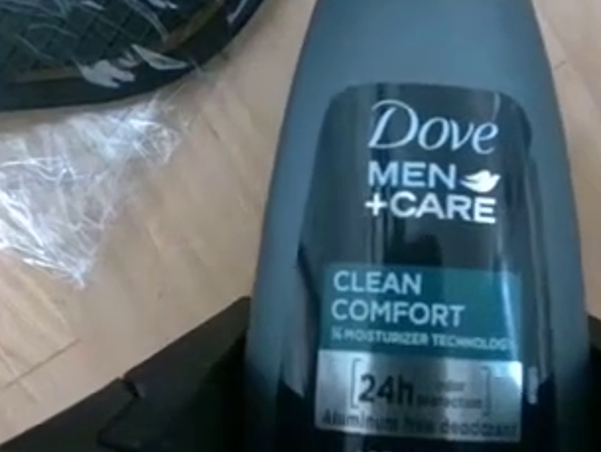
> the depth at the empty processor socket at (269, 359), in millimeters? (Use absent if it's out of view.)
absent
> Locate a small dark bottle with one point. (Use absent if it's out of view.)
(416, 231)
